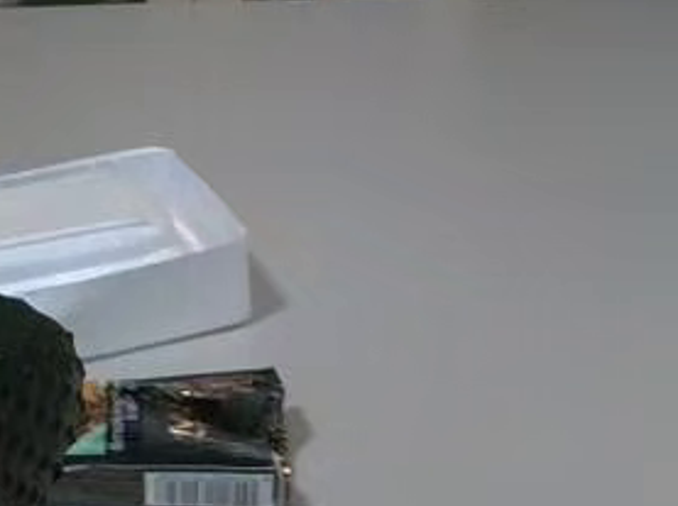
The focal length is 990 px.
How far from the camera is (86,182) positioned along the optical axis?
1.199ft

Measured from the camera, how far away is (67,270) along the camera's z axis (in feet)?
1.037

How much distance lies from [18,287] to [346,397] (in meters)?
0.110

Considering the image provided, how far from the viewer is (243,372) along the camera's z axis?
0.262 metres

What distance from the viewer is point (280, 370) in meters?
0.286

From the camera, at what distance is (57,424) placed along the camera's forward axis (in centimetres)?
9.7

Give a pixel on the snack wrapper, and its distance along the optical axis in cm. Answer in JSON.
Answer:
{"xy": [170, 443], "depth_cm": 23.8}

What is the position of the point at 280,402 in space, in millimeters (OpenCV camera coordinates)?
(-15, 38, 252)

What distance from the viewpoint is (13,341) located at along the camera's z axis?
89 millimetres

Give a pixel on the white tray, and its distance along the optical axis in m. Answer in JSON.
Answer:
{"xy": [1, 267], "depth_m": 0.313}

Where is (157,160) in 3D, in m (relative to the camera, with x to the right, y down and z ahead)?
(-0.071, -0.036, 0.381)

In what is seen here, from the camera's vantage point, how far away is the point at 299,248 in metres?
0.357

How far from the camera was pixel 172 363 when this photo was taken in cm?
29.5
